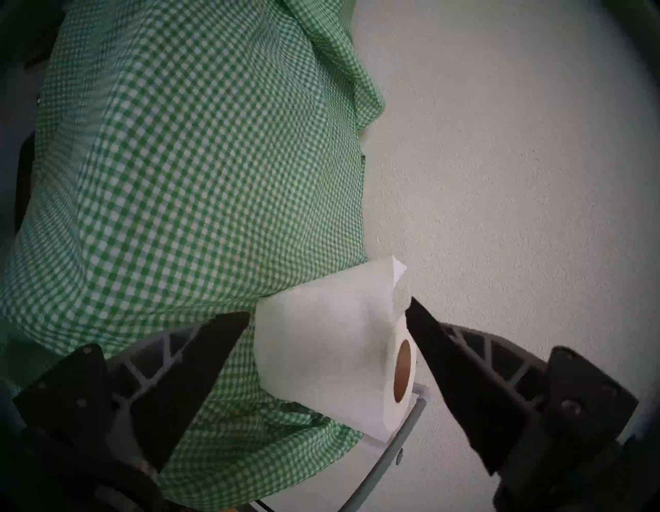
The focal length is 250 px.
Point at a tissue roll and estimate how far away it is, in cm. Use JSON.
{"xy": [339, 350], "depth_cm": 16.1}
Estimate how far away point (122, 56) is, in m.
0.095
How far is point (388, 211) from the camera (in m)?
0.395
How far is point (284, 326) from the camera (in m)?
0.177
